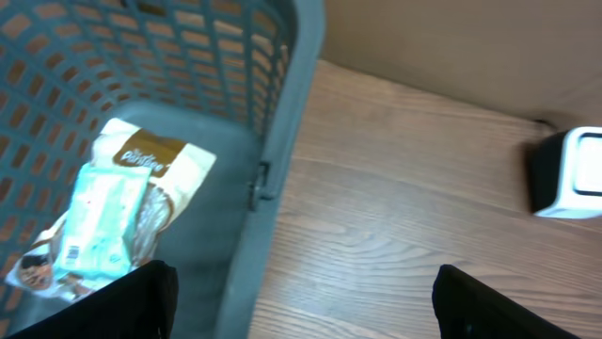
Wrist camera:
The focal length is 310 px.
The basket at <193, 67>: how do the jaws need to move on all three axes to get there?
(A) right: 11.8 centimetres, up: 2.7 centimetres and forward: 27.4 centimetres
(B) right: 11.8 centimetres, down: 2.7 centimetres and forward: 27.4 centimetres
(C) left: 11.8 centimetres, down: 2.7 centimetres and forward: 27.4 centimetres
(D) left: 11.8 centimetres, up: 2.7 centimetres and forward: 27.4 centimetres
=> (D)
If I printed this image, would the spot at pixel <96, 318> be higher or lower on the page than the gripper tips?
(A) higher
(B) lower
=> (B)
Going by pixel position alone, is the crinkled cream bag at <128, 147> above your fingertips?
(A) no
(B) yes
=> (B)
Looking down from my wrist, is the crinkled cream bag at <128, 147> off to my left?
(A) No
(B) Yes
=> (B)
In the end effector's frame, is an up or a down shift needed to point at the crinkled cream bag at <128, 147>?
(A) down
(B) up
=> (A)
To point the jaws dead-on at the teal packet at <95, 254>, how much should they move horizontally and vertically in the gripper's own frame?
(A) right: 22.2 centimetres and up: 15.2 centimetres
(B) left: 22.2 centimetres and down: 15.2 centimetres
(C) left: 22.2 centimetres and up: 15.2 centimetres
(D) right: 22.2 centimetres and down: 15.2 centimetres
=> (B)
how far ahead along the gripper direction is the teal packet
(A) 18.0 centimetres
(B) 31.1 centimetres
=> (A)
